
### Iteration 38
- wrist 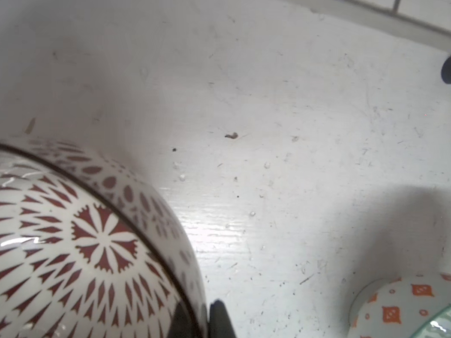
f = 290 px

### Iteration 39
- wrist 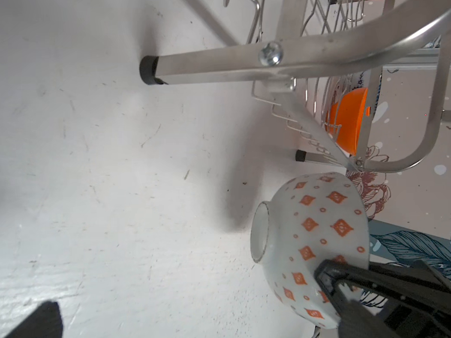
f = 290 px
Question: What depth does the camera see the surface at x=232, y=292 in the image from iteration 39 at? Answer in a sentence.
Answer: Seen from the camera, the surface at x=232, y=292 in the image from iteration 39 lies at a depth of 32.4 cm.

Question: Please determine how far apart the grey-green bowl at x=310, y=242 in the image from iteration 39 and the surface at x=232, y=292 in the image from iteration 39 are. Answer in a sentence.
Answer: The actual distance between the grey-green bowl at x=310, y=242 in the image from iteration 39 and the surface at x=232, y=292 in the image from iteration 39 is close to 14.2 cm.

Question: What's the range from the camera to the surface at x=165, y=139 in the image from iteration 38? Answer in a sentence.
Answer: By my estimate, the surface at x=165, y=139 in the image from iteration 38 is 14.5 cm from the camera.

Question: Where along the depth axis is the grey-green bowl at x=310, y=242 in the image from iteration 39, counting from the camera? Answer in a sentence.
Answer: The grey-green bowl at x=310, y=242 in the image from iteration 39 lies at roughly 21.7 cm from the camera.

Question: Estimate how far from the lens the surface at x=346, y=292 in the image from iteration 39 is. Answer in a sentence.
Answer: By my estimate, the surface at x=346, y=292 in the image from iteration 39 is 20.4 cm from the camera.

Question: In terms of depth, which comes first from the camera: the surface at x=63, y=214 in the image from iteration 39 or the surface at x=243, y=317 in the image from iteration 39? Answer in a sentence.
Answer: Weighing the surface at x=63, y=214 in the image from iteration 39 against the surface at x=243, y=317 in the image from iteration 39 for camera distance, the nearer is the surface at x=63, y=214 in the image from iteration 39.

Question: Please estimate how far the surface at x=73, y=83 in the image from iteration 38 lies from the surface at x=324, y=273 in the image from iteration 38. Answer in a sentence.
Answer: Going straight from the surface at x=73, y=83 in the image from iteration 38 to the surface at x=324, y=273 in the image from iteration 38 covers 19.2 cm.

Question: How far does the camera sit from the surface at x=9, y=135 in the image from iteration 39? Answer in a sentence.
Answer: The surface at x=9, y=135 in the image from iteration 39 lies at roughly 11.0 cm from the camera.

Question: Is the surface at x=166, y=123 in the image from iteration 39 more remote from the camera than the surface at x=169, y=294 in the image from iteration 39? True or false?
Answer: false

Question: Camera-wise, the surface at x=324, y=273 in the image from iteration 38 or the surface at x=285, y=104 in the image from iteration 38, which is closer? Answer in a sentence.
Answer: Between the surface at x=324, y=273 in the image from iteration 38 and the surface at x=285, y=104 in the image from iteration 38, the lens is nearest to the surface at x=285, y=104 in the image from iteration 38.

